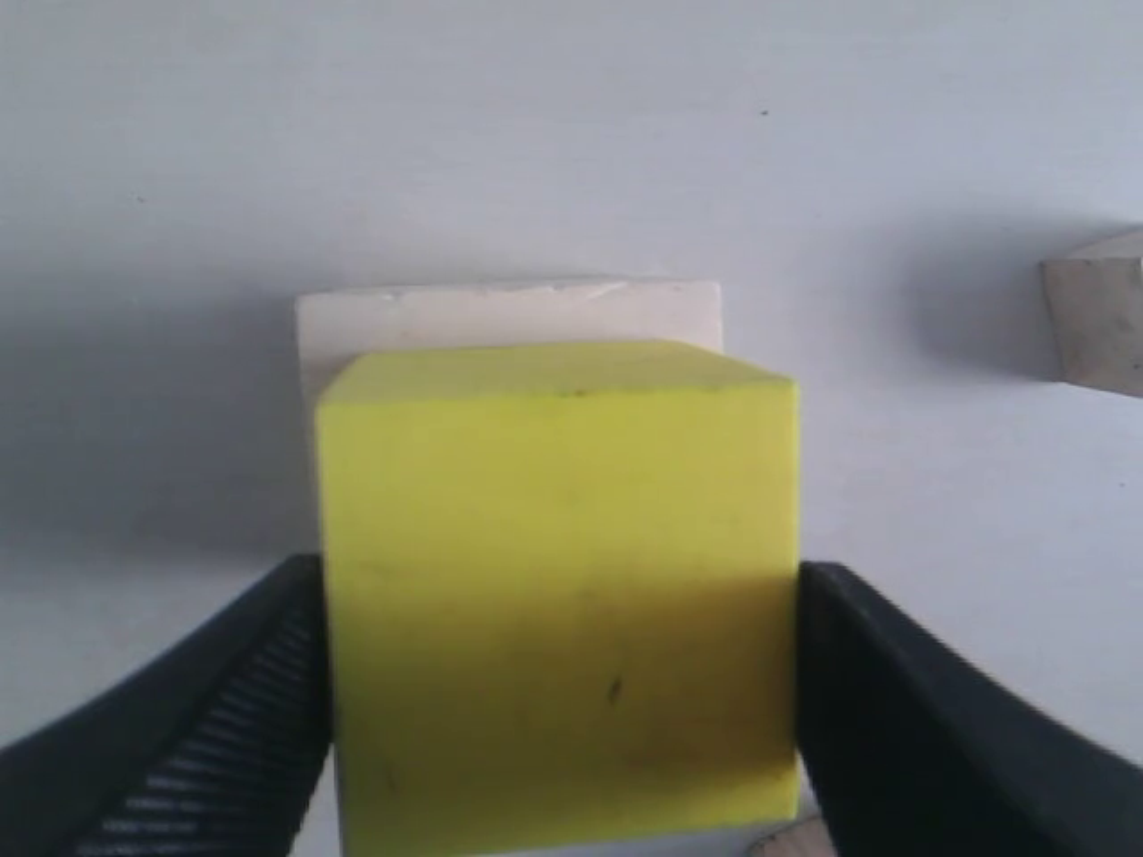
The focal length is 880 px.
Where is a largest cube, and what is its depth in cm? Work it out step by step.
Pixel: (561, 522)
Edges: (329, 608), (793, 585)
Size in pixels = sqrt((793 - 329)**2 + (608 - 585)**2) = 465 px
Physical size ~ 5.8 cm
Distance = focal length * physical size / size in pixels = 880 * 5.8 / 465 = 11.0 cm
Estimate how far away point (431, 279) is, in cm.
23.8
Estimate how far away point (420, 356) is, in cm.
15.3
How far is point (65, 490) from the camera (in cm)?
23.3
